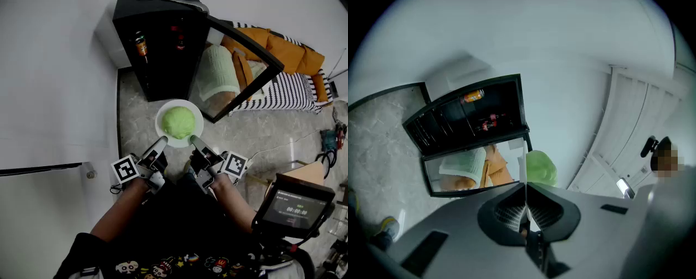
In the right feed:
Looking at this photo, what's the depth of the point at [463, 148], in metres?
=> It's about 0.543 metres away.
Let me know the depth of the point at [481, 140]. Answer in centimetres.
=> Somewhere near 55.8 centimetres.
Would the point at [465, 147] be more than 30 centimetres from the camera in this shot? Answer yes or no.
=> yes
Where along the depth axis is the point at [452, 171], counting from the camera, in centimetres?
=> It's roughly 50.9 centimetres from the lens.
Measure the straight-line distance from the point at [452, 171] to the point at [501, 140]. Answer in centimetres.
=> 45.7 centimetres or so.
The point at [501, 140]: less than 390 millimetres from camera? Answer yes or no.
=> no
